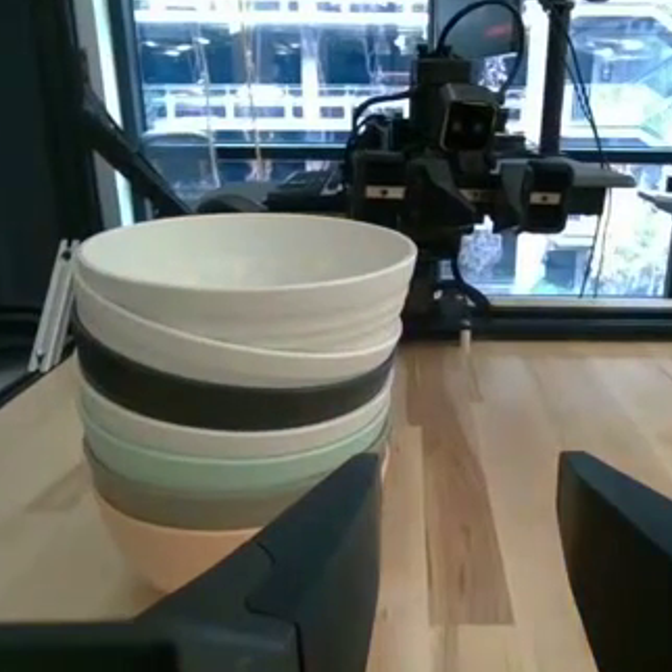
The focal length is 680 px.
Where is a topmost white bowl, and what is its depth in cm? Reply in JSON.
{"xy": [255, 266], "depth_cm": 36.1}
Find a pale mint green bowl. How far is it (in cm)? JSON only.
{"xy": [184, 474], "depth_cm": 28.0}
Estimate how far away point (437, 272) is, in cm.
75.0
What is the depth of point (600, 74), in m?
3.492
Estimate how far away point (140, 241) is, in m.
0.326
